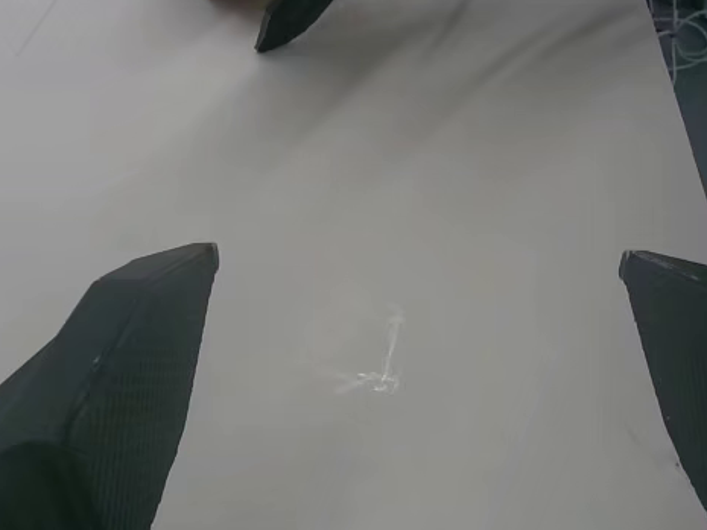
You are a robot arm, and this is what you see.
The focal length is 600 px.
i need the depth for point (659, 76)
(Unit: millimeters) 293 millimeters
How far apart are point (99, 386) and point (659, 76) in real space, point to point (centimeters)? 31.3 centimeters
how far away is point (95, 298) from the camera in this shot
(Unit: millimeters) 74 millimeters
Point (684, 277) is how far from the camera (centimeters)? 8.2 centimeters
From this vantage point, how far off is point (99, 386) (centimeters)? 6.4 centimeters
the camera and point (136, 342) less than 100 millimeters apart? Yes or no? yes
